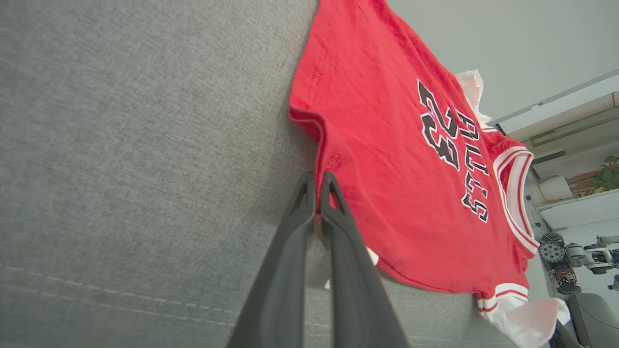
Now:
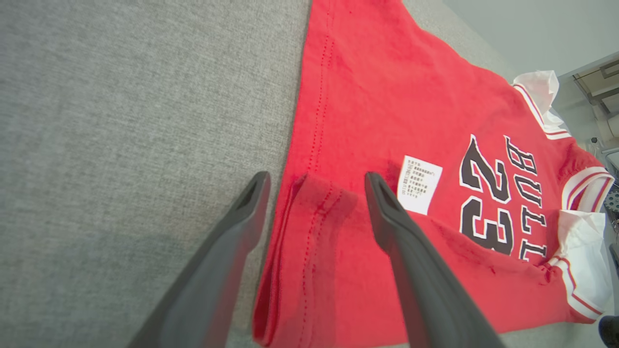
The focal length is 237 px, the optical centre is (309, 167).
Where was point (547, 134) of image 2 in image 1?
[481, 126]
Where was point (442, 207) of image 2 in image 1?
[399, 112]
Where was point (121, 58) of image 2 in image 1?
out of view
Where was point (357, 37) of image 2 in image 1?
out of view
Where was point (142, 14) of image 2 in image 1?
out of view
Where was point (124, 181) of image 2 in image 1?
out of view
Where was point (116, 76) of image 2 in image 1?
out of view
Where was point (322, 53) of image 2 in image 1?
out of view
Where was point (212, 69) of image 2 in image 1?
out of view
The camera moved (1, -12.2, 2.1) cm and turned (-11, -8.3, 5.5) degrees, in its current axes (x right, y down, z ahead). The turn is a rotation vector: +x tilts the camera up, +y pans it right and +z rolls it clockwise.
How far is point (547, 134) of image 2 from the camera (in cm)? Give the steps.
Same point in image 1: (481, 126)
Lens distortion: too large to triangulate
Depth by eye ≈ 28.5 cm
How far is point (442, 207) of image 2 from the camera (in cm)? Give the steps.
Same point in image 1: (399, 112)
Lens distortion: small
Without the rotation = (399, 112) rotated by (11, 8.3, -5.5) degrees = (440, 43)
Disparity in y = 43 − 207 = -164 px
Pixels from centre = 43 − 167 = -124 px
Depth = (focal length × move down − pixels from centre × move ahead) / disparity = (237 × (-12.2) − (-124) × 2.1) / (-164) = (-2891.4 − (-260.4)) / (-164) = -2631 / (-164) = 16.0 cm
